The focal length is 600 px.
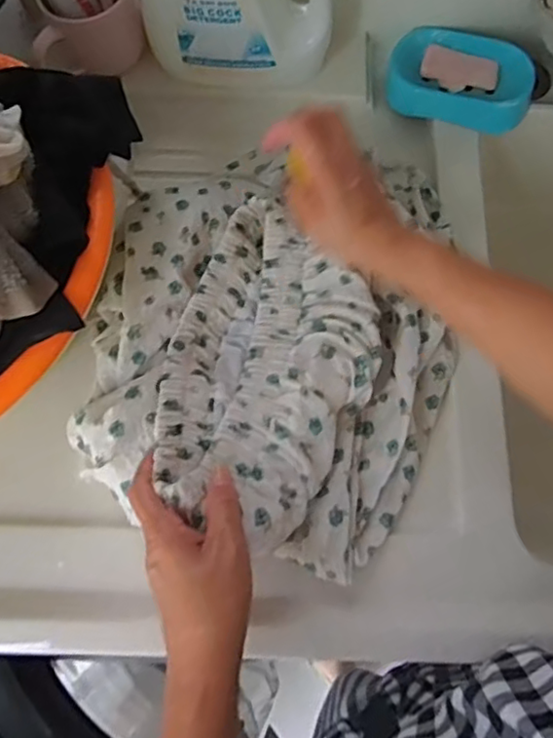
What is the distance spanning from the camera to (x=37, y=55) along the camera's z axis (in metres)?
0.509

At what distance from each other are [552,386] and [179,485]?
0.254 m

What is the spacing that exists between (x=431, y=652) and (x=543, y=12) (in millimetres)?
545

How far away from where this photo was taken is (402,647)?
49.4 cm

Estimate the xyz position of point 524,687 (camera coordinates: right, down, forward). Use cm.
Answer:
(11.3, 13.8, 30.6)

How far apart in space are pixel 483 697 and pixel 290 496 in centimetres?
18.5

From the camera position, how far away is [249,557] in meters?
0.445

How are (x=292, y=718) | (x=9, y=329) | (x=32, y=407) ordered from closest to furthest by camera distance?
1. (x=9, y=329)
2. (x=32, y=407)
3. (x=292, y=718)

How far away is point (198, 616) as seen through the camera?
40.2 cm

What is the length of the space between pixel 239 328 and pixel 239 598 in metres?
0.206

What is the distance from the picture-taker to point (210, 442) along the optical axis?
48.1 cm

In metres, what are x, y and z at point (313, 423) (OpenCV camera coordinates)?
(0.029, 0.036, 0.474)

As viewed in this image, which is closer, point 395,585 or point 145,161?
point 395,585

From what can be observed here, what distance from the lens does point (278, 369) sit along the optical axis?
49.7 centimetres

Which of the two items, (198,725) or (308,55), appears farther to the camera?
(308,55)

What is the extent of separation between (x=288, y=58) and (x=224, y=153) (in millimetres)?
117

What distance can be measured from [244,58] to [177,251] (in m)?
0.197

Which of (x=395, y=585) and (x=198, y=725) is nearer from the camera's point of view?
(x=198, y=725)

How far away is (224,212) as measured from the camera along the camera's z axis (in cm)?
53.0

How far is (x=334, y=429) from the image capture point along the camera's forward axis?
48.0 centimetres

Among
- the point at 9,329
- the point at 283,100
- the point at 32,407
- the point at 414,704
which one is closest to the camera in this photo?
the point at 9,329

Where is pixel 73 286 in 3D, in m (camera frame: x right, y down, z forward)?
(-0.145, -0.063, 0.438)

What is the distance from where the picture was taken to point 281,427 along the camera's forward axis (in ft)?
1.559
